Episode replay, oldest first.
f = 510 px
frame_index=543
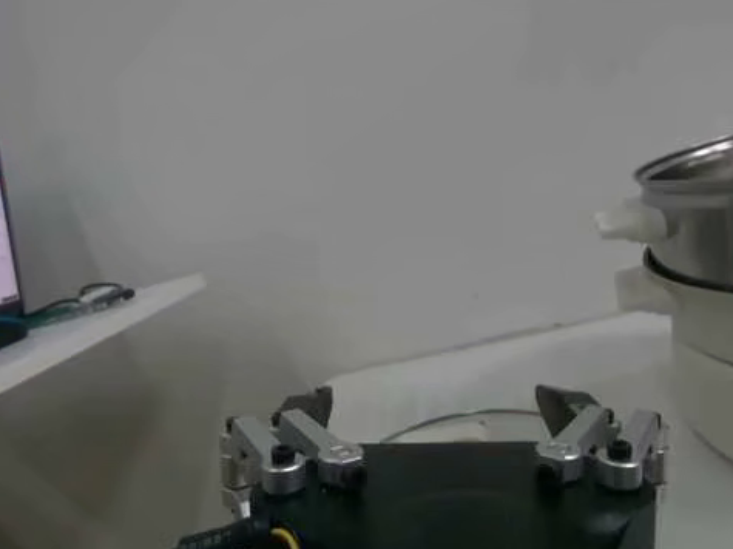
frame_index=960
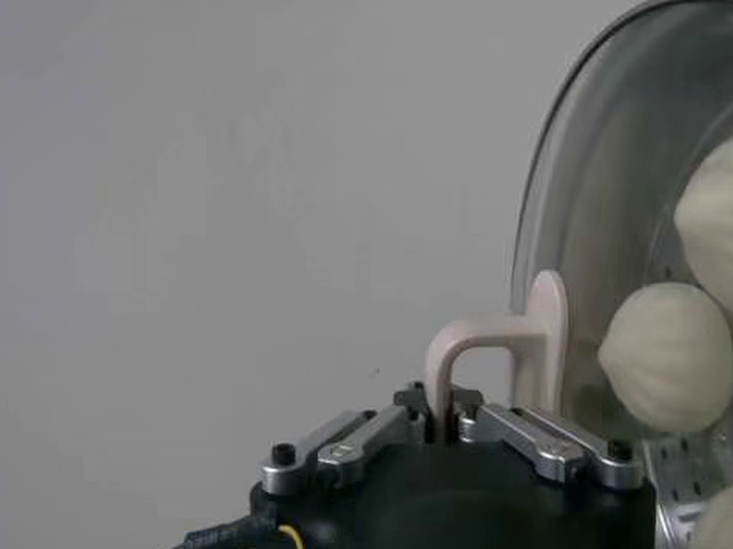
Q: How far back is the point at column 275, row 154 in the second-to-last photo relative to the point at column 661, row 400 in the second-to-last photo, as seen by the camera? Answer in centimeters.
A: about 27.1 cm
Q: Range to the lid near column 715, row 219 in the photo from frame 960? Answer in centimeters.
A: about 16.8 cm
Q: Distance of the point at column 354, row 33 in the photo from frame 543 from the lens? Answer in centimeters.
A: about 66.8 cm
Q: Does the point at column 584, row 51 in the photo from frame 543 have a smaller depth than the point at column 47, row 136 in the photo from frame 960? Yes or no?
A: no
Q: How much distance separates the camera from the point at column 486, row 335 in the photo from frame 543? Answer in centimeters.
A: about 72.8 cm
